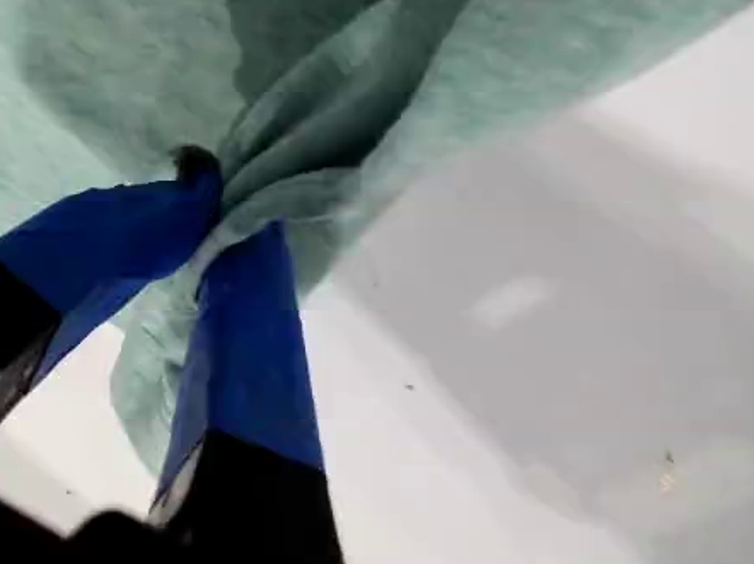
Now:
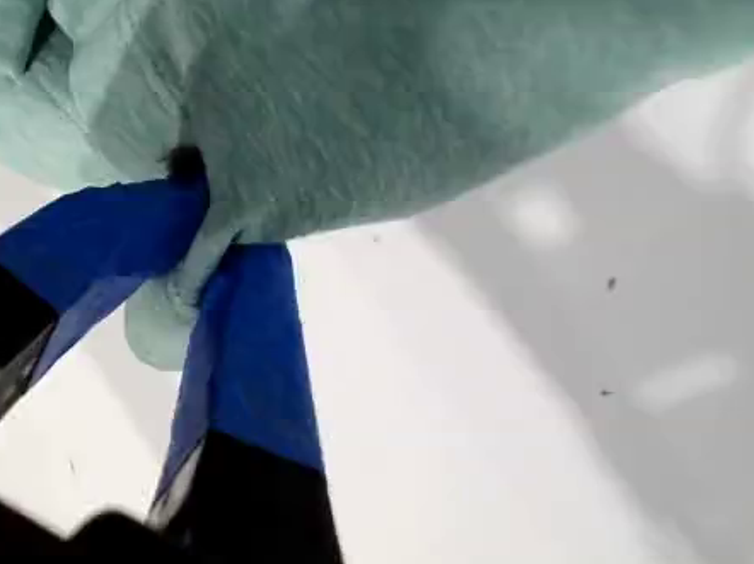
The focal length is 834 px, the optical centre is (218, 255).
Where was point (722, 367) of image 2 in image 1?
[483, 301]
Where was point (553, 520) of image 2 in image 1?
[396, 483]
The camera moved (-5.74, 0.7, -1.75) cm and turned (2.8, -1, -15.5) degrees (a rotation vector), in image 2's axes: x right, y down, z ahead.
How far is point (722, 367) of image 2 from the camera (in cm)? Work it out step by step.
Match in image 1: (483, 301)
Lens distortion: small
Corrected for the turn = (483, 301) rotated by (-2.8, 1, 15.5) degrees = (473, 414)
Shift in x = 473 − 722 = -249 px
Pixels from centre = 473 − 218 = 255 px
Depth = (focal length × move right − pixels from centre × move ahead) ÷ shift = (834 × (-5.74) − 255 × (-1.75)) ÷ (-249) = (-4787.16 − (-446.25)) ÷ (-249) = -4340.91 ÷ (-249) = 17.4 cm
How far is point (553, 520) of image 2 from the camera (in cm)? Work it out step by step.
Match in image 1: (396, 483)
Lens distortion: small
Corrected for the turn = (396, 483) rotated by (-2.8, 1, 15.5) degrees = (340, 570)
Shift in x = 340 − 553 = -213 px
Pixels from centre = 340 − 218 = 122 px
Depth = (focal length × move right − pixels from centre × move ahead) ÷ shift = (834 × (-5.74) − 122 × (-1.75)) ÷ (-213) = (-4787.16 − (-213.5)) ÷ (-213) = -4573.66 ÷ (-213) = 21.5 cm
